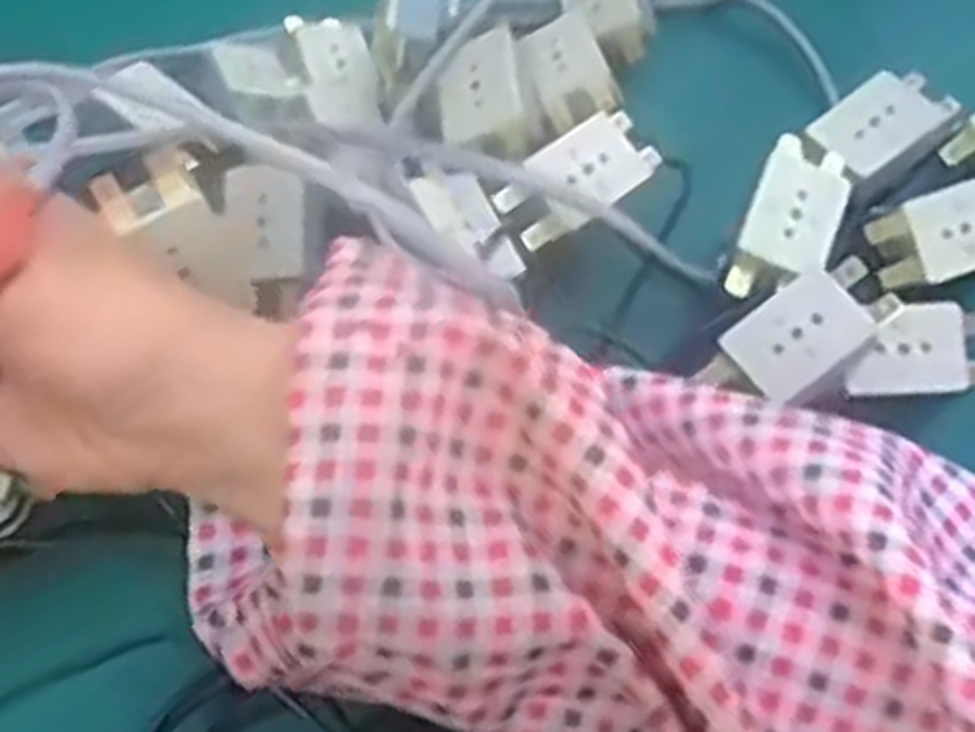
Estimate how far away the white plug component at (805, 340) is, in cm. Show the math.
Edge pixels: (708, 384), (862, 263)
Physical size: about 5.8 cm
Size in the image = sqrt((862 - 708)^2 + (384 - 263)^2) = 196 px
Focal length: about 1370 px
Depth = focal length * physical size / size in the image = 1370 * 5.8 / 196 = 40.5 cm
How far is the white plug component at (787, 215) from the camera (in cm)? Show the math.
Edge pixels: (795, 133), (739, 298)
Physical size: about 5.5 cm
Size in the image = sqrt((795 - 739)^2 + (298 - 133)^2) = 174 px
Depth = focal length * physical size / size in the image = 1370 * 5.5 / 174 = 43.3 cm
